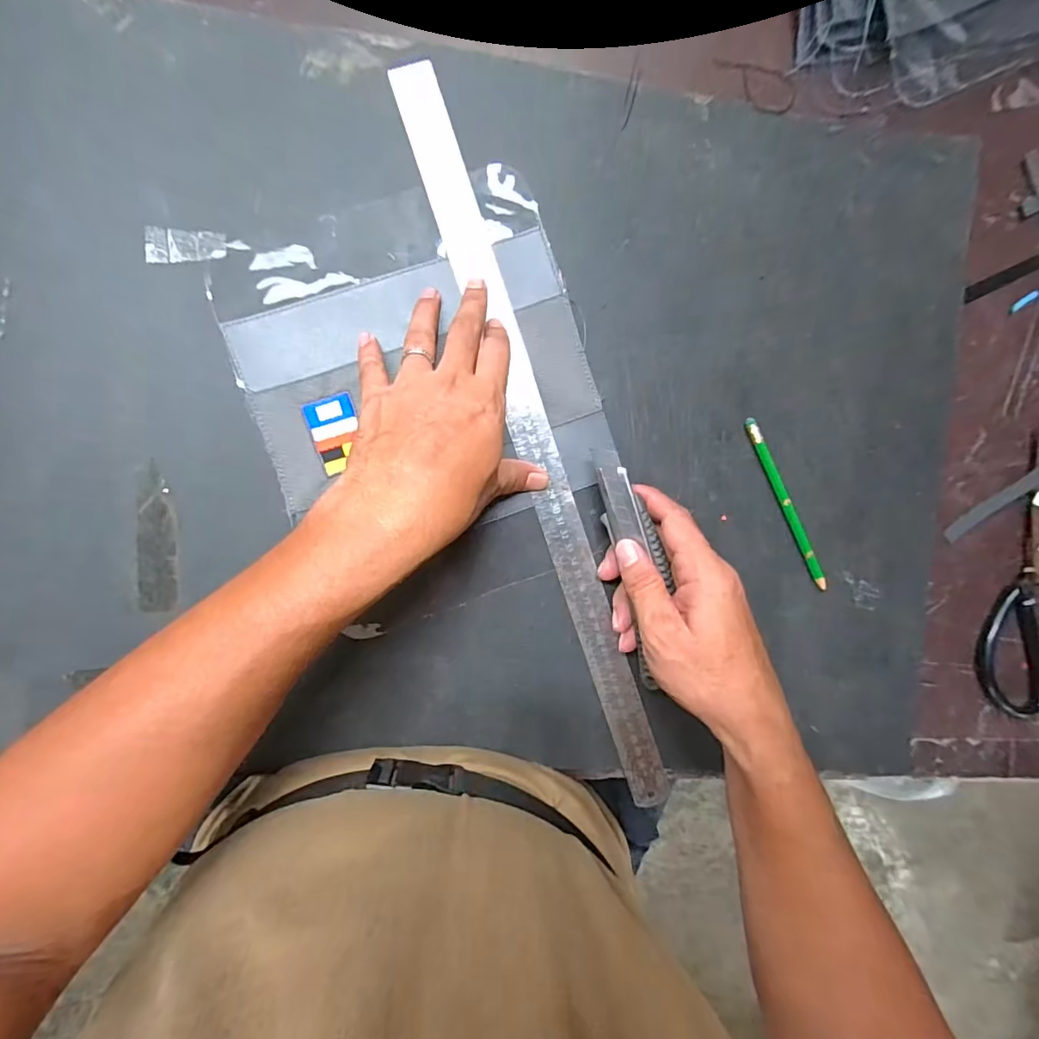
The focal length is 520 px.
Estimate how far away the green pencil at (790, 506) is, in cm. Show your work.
Edge pixels: (747, 418), (825, 591)
Actual size parallel to the image plane ~ 13.8 cm
Size in pixels = sqrt((825 - 747)**2 + (591 - 418)**2) = 190 px
Distance = focal length * actual size / size in pixels = 520 * 13.8 / 190 = 37.8 cm
